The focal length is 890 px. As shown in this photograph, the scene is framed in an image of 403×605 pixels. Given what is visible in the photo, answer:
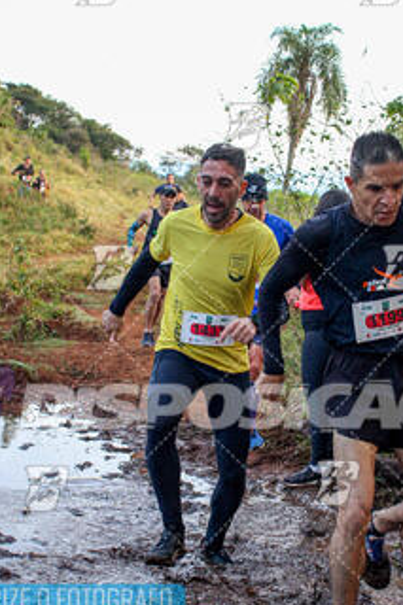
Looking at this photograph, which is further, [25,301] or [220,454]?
[25,301]

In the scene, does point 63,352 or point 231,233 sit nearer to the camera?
point 231,233

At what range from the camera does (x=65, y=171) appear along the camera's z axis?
117 feet

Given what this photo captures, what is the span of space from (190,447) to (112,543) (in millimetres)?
2769

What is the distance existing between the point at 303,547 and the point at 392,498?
1104 millimetres

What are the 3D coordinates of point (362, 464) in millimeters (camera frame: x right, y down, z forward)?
(610, 613, 3339)

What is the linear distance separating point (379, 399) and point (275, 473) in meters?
3.54

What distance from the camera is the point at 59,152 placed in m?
38.7

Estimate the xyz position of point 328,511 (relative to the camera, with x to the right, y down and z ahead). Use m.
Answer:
(0.82, 1.35, 5.70)

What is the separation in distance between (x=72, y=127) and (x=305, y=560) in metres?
44.5

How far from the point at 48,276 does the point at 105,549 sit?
11455 millimetres

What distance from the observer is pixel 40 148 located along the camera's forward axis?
3646 centimetres

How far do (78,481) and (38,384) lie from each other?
3828 millimetres

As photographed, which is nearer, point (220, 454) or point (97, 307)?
point (220, 454)

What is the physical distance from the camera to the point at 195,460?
721cm

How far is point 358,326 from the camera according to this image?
137 inches

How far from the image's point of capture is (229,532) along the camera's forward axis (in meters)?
5.27

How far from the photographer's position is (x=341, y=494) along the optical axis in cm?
335

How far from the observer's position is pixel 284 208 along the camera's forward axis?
9572 millimetres

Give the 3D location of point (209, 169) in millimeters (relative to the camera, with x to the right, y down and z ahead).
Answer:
(38, -661, 4393)

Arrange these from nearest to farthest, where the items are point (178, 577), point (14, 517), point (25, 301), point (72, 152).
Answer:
point (178, 577) < point (14, 517) < point (25, 301) < point (72, 152)

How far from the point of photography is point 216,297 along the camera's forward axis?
4.54 metres

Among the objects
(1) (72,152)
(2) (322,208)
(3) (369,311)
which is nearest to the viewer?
(3) (369,311)
